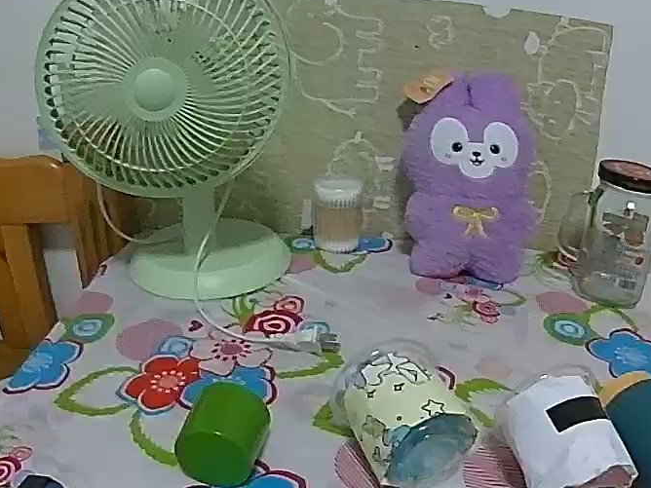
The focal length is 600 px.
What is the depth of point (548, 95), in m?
0.620
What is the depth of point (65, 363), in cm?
48.5
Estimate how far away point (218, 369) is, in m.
0.480
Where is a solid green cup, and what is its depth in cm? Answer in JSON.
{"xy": [220, 441], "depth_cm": 34.8}
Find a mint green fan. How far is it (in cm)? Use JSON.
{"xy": [161, 72], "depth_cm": 43.2}
